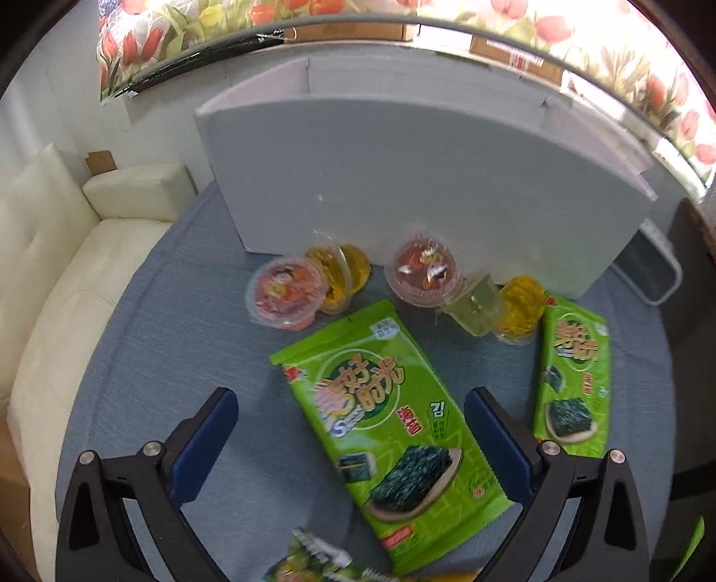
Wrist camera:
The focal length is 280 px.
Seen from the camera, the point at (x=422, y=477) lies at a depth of 10.7cm.
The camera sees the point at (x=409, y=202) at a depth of 14.0cm.
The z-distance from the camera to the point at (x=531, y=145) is 9.2cm.
